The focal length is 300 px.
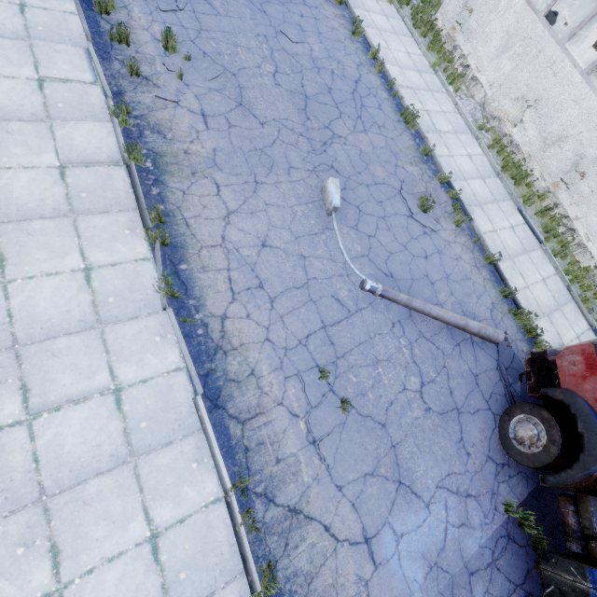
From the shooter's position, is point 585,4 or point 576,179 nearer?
point 576,179

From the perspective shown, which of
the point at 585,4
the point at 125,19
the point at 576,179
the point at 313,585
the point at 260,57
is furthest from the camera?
the point at 585,4

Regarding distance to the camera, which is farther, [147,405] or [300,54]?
[300,54]

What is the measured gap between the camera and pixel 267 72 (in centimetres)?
816

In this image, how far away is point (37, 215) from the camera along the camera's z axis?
189 inches

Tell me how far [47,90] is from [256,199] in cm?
428

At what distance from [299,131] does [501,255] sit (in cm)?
655

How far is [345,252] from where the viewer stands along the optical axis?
6.95m

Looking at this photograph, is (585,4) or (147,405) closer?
(147,405)

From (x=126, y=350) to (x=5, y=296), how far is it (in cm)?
178

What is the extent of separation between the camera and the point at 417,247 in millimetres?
7949

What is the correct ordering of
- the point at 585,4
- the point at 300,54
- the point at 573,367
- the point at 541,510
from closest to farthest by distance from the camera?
the point at 573,367 < the point at 541,510 < the point at 300,54 < the point at 585,4

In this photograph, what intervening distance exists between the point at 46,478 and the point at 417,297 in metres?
7.43

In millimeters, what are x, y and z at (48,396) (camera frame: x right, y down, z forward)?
(-3386, 1330, 4035)

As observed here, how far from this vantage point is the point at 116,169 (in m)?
5.56

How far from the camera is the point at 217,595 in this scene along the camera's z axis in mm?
3998

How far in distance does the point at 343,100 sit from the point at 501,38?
7833 mm

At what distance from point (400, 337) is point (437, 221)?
405 centimetres

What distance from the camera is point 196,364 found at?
4.90 m

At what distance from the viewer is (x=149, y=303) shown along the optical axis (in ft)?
16.3

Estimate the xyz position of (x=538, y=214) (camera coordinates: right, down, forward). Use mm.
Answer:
(8764, -3080, 10891)

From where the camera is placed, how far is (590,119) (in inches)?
389

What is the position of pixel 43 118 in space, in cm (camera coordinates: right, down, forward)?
(-460, -325, 538)
